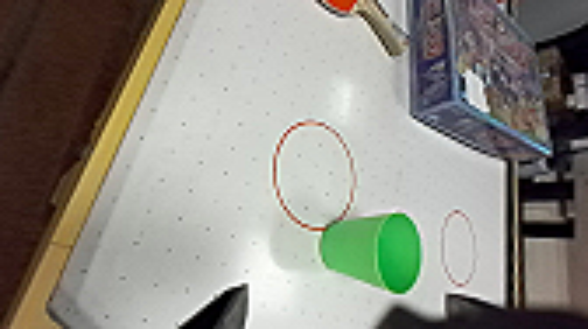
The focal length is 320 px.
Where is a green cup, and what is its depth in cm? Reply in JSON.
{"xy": [369, 246], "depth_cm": 28.9}
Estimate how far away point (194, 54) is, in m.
0.294
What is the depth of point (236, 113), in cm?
31.2
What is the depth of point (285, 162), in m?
0.339
